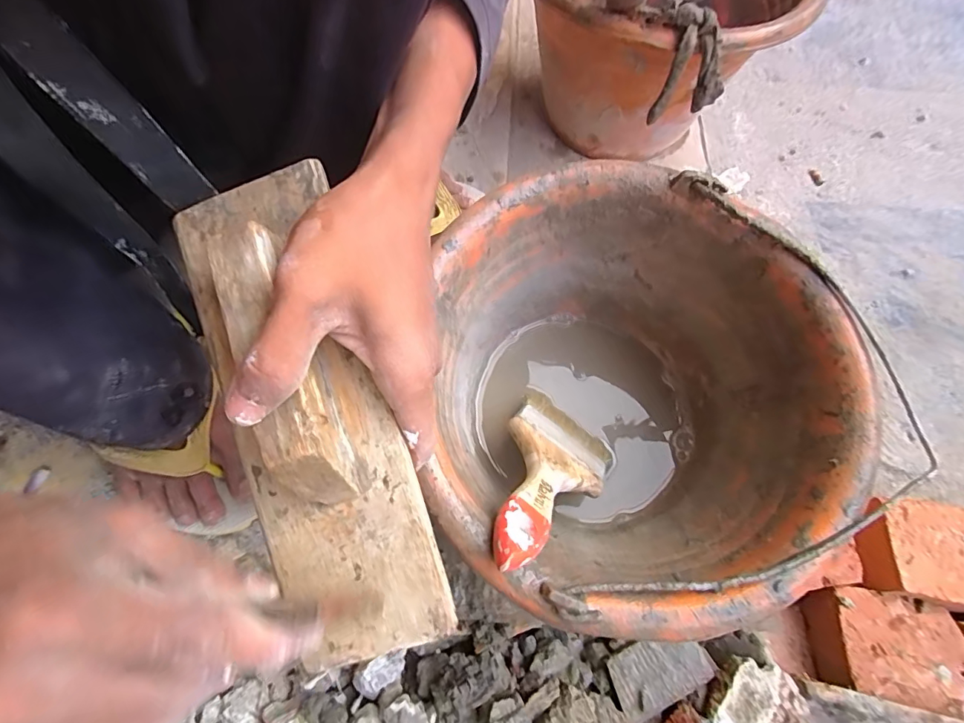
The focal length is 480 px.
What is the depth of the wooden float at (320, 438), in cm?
19.3
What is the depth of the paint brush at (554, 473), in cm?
28.3
